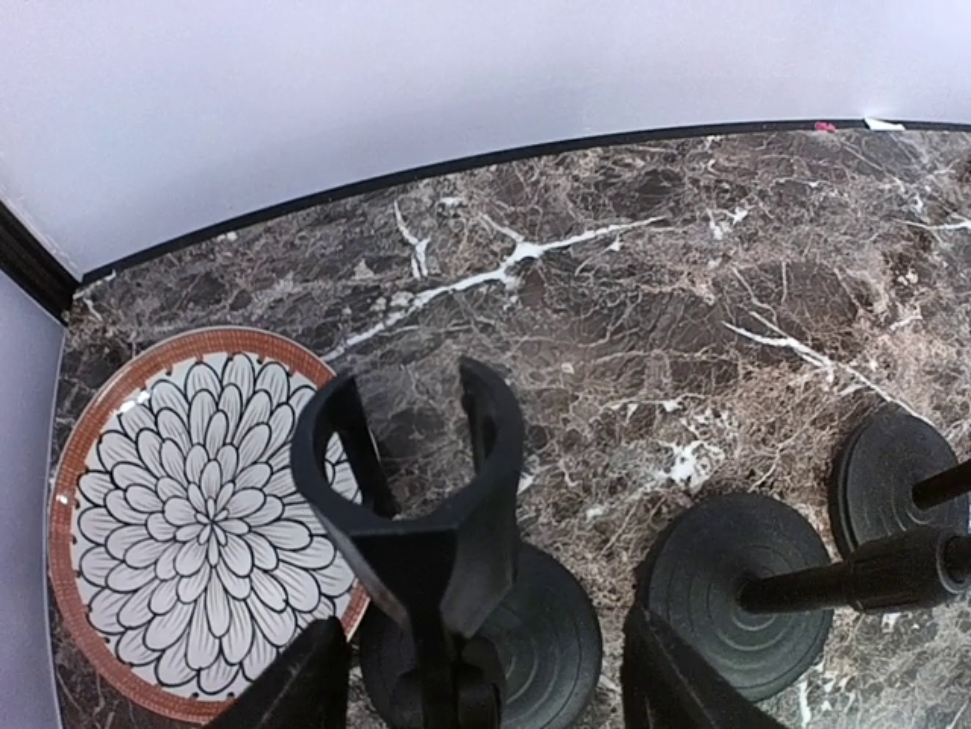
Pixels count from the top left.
Q: Judging by the picture, is the round patterned plate near column 193, row 562 right of the gripper or left of it?
A: Left
Q: Looking at the picture, is the stand near column 898, row 479 to the right or to the left of the fingertips?
A: Right
Q: Would the fingertips stop short of the round patterned plate near column 193, row 562 with the gripper advancing 5 centimetres? Write 1 for yes and 0 for no.
A: 1
